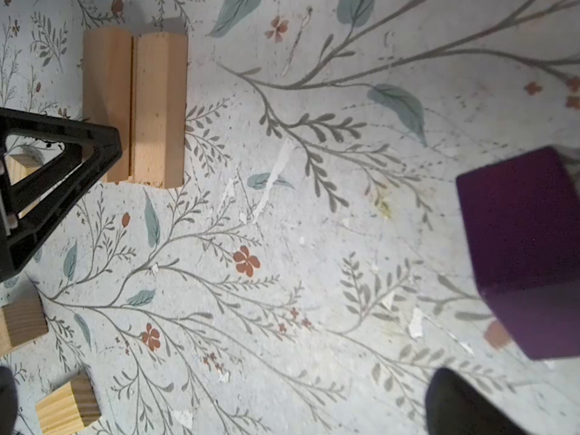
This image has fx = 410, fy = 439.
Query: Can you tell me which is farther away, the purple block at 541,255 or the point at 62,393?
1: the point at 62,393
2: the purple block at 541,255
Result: 1
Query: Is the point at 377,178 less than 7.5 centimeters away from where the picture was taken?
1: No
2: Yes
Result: 1
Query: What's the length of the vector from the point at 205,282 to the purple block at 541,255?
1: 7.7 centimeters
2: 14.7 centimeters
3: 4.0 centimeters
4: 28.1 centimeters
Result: 2
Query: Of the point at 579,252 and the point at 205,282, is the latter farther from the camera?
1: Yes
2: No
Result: 1
